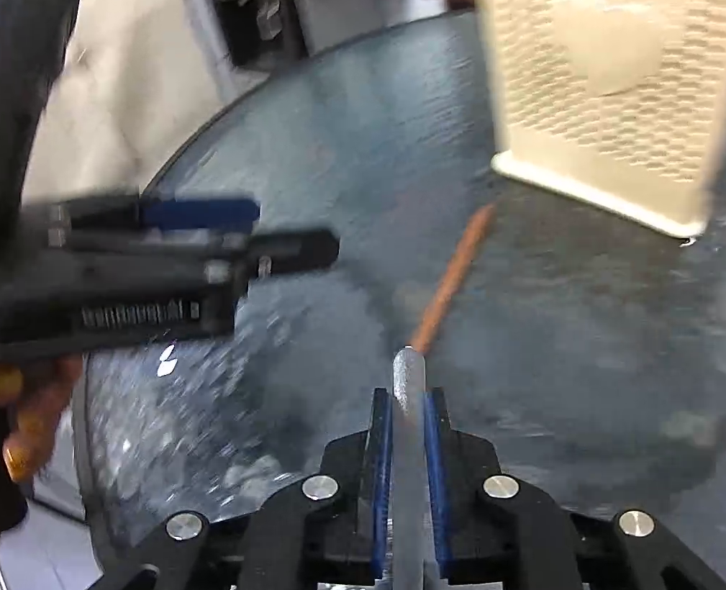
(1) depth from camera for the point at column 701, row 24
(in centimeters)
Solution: approx. 11.1 centimeters
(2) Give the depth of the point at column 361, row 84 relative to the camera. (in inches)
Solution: approx. 15.9 inches
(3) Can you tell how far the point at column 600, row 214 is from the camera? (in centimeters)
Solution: approx. 22.4 centimeters
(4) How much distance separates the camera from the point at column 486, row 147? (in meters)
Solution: approx. 0.288 meters
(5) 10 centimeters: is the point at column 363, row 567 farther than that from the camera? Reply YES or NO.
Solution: NO
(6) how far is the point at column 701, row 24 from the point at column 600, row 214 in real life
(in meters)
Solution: approx. 0.129 meters
